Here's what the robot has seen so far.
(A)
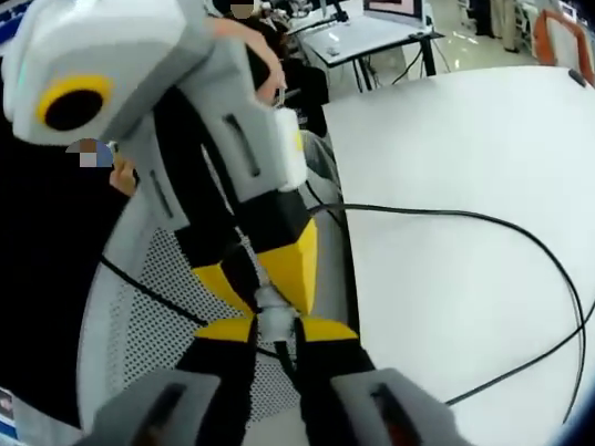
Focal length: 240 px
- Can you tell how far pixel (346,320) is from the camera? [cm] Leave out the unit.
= 27.1
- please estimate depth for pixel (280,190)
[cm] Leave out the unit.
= 8.5
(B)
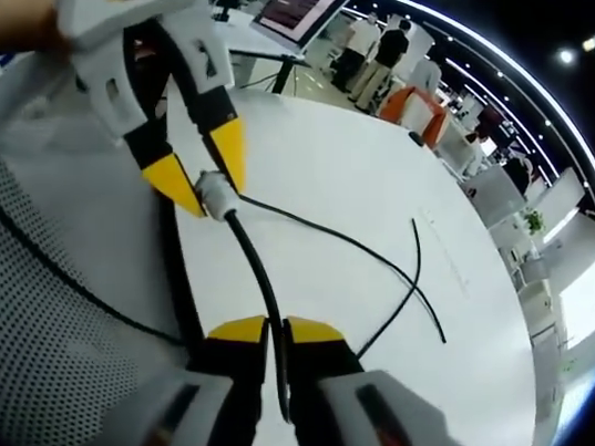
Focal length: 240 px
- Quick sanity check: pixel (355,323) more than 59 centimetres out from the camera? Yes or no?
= No
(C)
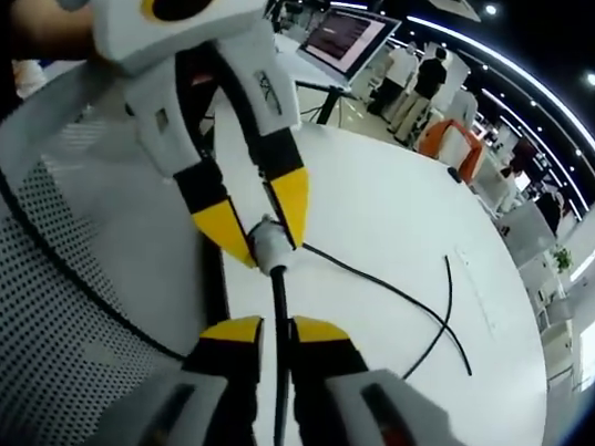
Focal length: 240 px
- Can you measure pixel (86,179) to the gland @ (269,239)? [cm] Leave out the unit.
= 34.7
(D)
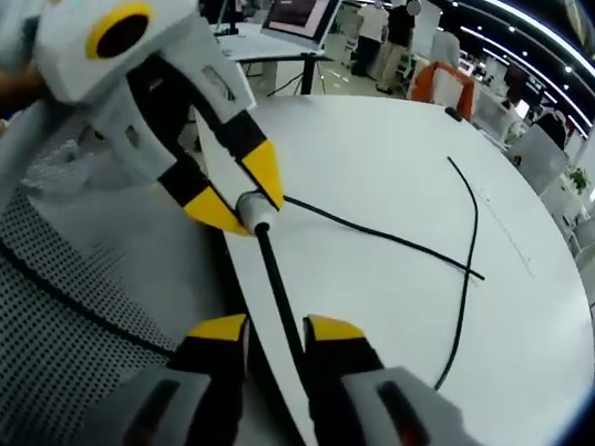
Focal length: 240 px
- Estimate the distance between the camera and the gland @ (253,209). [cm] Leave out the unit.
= 13.5
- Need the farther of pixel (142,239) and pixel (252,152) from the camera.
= pixel (142,239)
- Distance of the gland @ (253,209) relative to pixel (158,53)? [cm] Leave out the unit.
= 10.4
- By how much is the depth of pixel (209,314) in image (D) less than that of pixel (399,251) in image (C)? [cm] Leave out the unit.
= 19.8
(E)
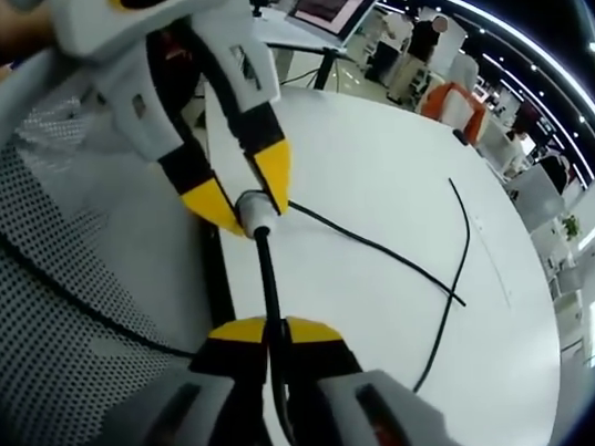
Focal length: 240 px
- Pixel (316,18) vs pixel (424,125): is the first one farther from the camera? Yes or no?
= No
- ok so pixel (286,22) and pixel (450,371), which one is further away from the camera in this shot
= pixel (286,22)
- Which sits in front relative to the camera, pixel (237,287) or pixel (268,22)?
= pixel (237,287)
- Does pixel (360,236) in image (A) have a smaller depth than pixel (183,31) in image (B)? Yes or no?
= No
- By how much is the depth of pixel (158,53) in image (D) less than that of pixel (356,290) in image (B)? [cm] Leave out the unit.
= 25.3
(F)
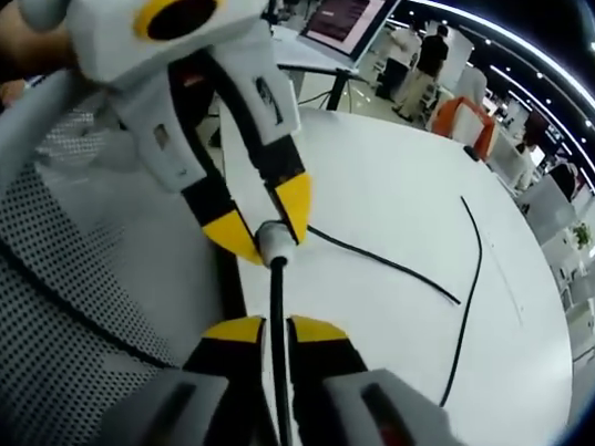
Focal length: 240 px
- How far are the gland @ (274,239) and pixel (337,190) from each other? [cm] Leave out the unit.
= 28.1
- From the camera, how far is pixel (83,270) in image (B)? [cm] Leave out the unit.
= 17.7
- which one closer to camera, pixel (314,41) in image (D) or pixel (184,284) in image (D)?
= pixel (184,284) in image (D)
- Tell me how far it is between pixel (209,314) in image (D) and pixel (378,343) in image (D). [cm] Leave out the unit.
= 18.8
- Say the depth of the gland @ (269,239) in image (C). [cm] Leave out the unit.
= 13.3
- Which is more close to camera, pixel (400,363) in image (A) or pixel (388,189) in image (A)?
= pixel (400,363) in image (A)
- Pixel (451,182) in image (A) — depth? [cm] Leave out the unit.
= 29.6
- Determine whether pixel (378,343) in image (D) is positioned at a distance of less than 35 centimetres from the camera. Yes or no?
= Yes
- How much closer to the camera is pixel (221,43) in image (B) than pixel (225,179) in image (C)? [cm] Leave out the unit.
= 27.1
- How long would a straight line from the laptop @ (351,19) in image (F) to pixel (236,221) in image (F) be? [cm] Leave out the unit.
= 65.5
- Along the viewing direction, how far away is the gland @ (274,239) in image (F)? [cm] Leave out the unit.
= 13.4
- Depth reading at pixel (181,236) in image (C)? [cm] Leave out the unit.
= 27.8
